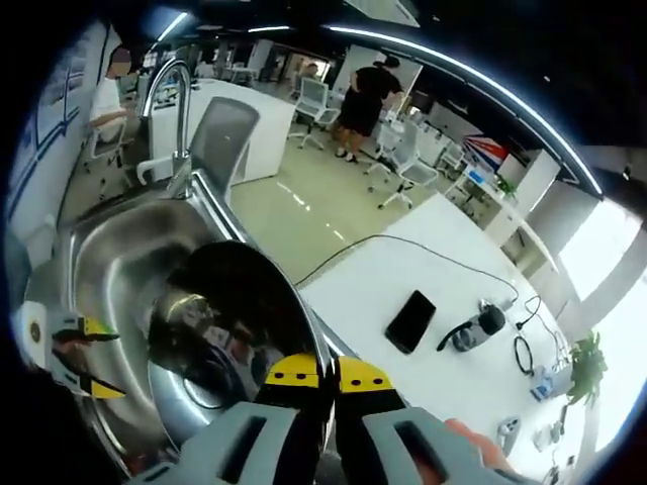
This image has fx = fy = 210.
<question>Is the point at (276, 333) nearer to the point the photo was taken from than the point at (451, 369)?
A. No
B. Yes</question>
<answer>B</answer>
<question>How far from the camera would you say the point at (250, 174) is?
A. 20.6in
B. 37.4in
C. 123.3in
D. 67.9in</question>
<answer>D</answer>
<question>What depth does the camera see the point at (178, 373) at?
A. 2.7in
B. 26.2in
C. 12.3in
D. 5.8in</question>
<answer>D</answer>
